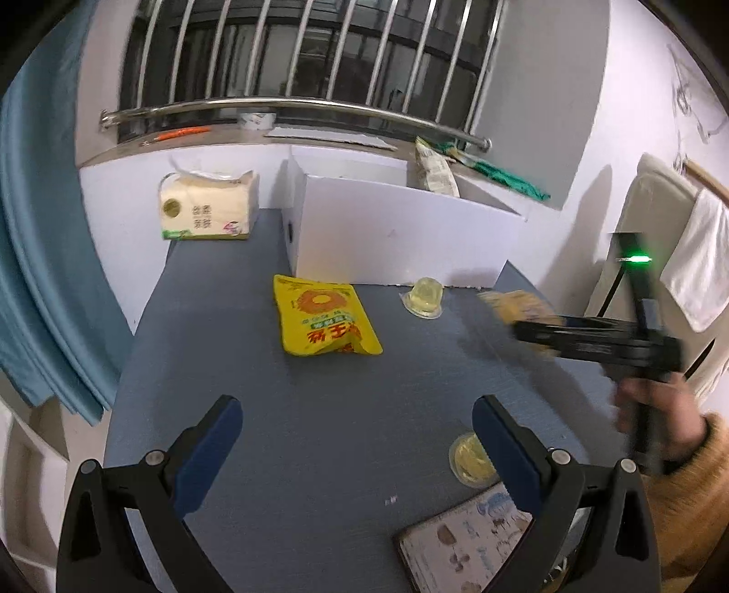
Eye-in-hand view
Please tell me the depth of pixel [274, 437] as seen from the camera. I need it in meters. approx. 0.166 m
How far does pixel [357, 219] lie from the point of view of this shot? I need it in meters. approx. 0.259 m
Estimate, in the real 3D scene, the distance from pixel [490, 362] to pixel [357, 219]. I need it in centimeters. approx. 19.5 cm
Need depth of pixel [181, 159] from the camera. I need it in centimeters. approx. 33.5 cm
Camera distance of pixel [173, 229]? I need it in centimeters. approx. 30.3 cm
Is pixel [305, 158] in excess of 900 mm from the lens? no
